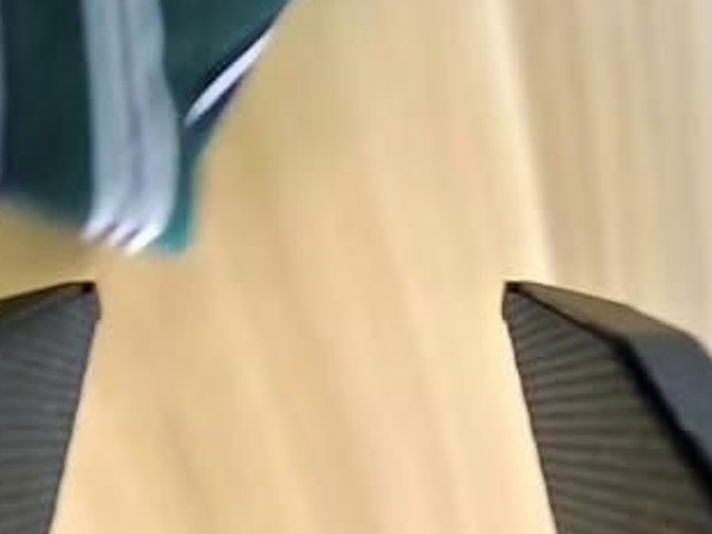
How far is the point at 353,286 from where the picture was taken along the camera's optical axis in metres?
0.165

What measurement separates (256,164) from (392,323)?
60 mm

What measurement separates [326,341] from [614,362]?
90 millimetres

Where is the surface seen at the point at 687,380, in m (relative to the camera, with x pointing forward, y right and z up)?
(0.074, 0.031, -0.011)

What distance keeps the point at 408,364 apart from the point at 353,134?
0.062 meters

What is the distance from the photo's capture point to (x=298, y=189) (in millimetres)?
147

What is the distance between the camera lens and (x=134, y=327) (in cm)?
11.9

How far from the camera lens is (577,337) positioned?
86 millimetres

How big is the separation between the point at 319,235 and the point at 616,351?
3.33 inches

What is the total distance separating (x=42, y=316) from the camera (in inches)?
3.05

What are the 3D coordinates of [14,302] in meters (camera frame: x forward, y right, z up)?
(0.078, -0.040, -0.004)

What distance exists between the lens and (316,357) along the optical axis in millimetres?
159

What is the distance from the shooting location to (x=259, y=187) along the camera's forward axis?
0.138m

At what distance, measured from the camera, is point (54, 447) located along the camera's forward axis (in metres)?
0.083

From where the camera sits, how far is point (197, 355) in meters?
0.132

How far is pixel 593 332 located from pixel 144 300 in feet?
0.239

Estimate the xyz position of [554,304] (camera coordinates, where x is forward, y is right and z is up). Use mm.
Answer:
(94, 24, -5)

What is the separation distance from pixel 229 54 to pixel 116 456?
7.4 cm
